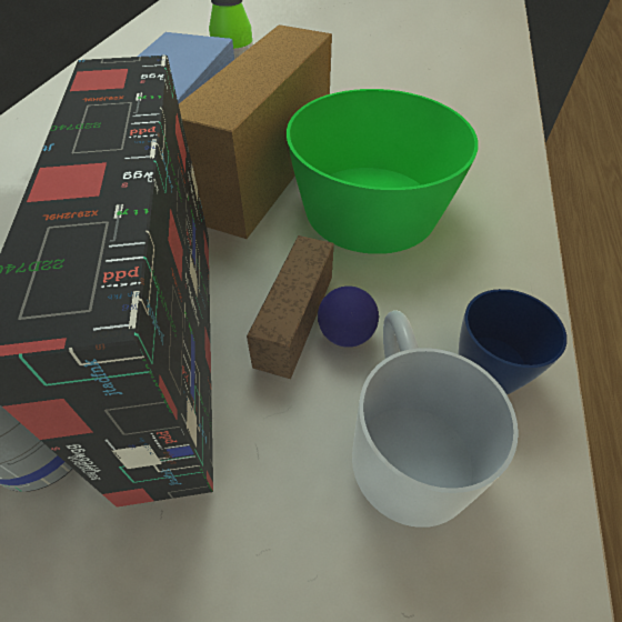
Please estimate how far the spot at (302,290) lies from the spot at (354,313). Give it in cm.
3.7

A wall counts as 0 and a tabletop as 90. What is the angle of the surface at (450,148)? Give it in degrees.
11

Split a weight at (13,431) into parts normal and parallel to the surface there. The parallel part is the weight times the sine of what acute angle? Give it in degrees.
90

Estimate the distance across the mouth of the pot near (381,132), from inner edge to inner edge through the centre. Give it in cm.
13.8

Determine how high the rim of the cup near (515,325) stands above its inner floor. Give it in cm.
3.9

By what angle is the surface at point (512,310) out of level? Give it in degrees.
82

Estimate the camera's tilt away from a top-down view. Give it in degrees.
39

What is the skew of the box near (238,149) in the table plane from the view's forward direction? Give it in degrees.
22

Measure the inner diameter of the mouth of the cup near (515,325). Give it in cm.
5.2

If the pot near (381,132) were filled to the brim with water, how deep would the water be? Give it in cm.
6.7

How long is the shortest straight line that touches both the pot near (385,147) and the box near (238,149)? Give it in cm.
0.9

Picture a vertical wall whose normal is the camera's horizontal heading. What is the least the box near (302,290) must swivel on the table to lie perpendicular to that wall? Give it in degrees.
18

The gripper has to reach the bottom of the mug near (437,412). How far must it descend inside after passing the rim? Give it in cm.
5.9

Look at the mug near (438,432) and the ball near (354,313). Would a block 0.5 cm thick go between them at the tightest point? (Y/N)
Y

